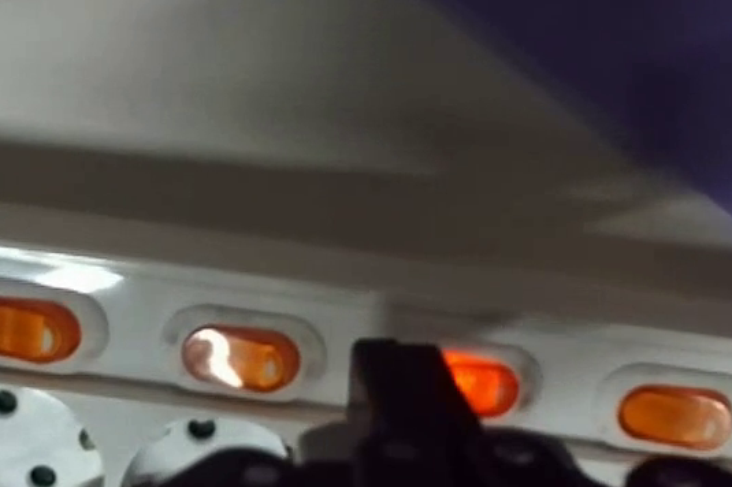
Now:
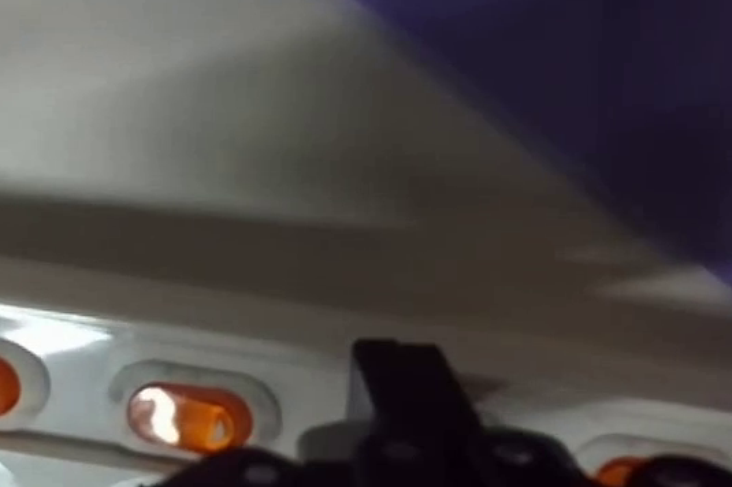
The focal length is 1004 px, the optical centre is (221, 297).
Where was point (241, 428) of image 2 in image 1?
[289, 366]
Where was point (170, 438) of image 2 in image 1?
[224, 376]
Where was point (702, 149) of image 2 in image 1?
[717, 92]
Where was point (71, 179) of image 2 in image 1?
[114, 134]
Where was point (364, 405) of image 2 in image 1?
on the gripper
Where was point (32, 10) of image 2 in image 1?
out of view
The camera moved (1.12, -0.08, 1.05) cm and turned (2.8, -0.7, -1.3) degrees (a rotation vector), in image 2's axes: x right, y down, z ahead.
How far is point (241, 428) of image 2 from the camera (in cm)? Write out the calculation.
Match in image 1: (289, 366)
Lens distortion: small
Corrected for the turn = (289, 366) rotated by (-2.8, 0.7, 1.3) degrees = (300, 417)
Shift in x = 300 − 241 = 59 px
Pixels from centre = 300 − 221 = 79 px
Depth = (focal length × move right − pixels from centre × move ahead) / shift = (1004 × 1.12 − 79 × 1.05) / 59 = (1124.48 − 82.95) / 59 = 1041.53 / 59 = 17.7 cm
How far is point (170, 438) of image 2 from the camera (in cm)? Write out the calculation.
Match in image 1: (224, 376)
Lens distortion: small
Corrected for the turn = (224, 376) rotated by (-2.8, 0.7, 1.3) degrees = (234, 426)
Shift in x = 234 − 170 = 64 px
Pixels from centre = 234 − 221 = 13 px
Depth = (focal length × move right − pixels from centre × move ahead) / shift = (1004 × 1.12 − 13 × 1.05) / 64 = (1124.48 − 13.65) / 64 = 1110.83 / 64 = 17.4 cm
